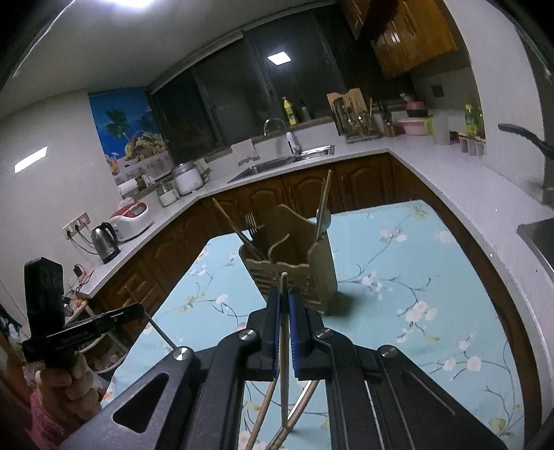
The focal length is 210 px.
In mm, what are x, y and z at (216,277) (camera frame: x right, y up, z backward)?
(-185, -113, -580)

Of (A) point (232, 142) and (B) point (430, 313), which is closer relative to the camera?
(B) point (430, 313)

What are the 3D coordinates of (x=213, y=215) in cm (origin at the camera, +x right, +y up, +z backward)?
(-55.1, 18.1, -165.8)

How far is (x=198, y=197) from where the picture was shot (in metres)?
1.584

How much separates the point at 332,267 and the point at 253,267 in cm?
14.1

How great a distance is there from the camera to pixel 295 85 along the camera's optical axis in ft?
5.148

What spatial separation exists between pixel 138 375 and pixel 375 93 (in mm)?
2194

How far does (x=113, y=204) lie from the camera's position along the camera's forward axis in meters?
1.331

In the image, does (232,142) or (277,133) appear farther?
(232,142)

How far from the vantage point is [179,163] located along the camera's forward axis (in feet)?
7.359

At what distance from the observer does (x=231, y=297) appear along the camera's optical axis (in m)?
0.484

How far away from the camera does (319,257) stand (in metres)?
0.318

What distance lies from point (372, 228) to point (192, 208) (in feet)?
4.555

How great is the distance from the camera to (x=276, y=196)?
1.443m

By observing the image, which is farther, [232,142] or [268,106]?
[232,142]

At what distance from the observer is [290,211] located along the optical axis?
0.352 m

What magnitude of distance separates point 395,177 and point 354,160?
0.271 metres

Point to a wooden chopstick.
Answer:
(284, 346)
